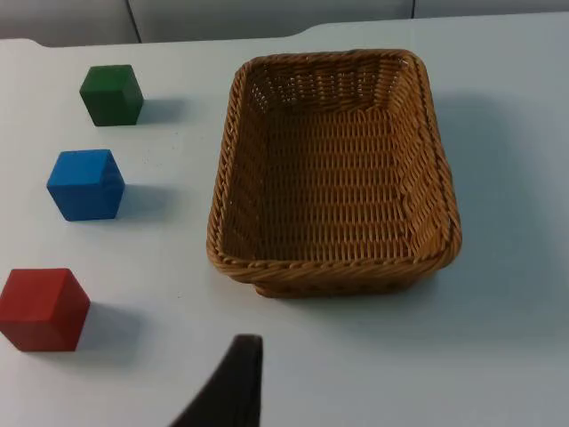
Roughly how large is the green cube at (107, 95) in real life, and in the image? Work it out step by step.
Actual size ≈ 6.9 cm
Opposite edges: (82, 97), (141, 93)
Size in the image = sqrt((141 - 82)^2 + (97 - 93)^2) = 59 px
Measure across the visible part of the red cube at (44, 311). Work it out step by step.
Actual size ≈ 6.6 cm
Opposite edges: (44, 269), (44, 350)
Size in the image = 350 - 269 = 81 px
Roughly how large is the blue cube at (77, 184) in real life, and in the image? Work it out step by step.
Actual size ≈ 7.5 cm
Opposite edges: (47, 187), (123, 182)
Size in the image = sqrt((123 - 47)^2 + (187 - 182)^2) = 76 px
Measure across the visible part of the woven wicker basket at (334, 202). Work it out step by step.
Actual size ≈ 19.7 cm
Opposite edges: (217, 179), (448, 167)
Size in the image = sqrt((448 - 217)^2 + (179 - 167)^2) = 231 px
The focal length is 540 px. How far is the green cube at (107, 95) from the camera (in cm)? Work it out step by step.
Depth = focal length * actual size / size in the image = 540 * 6.9 / 59 = 63.2 cm
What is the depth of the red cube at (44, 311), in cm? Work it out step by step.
Depth = focal length * actual size / size in the image = 540 * 6.6 / 81 = 44.0 cm
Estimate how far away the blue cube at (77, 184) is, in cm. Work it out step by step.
Depth = focal length * actual size / size in the image = 540 * 7.5 / 76 = 53.3 cm
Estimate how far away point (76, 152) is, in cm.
53.9
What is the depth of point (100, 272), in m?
0.50
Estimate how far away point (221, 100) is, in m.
0.66
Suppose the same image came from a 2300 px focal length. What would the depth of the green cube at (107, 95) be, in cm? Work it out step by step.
Depth = focal length * actual size / size in the image = 2300 * 6.9 / 59 = 269.0 cm
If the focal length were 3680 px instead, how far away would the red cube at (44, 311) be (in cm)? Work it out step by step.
Depth = focal length * actual size / size in the image = 3680 * 6.6 / 81 = 299.9 cm
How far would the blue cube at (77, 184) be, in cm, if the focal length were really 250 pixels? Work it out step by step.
Depth = focal length * actual size / size in the image = 250 * 7.5 / 76 = 24.7 cm
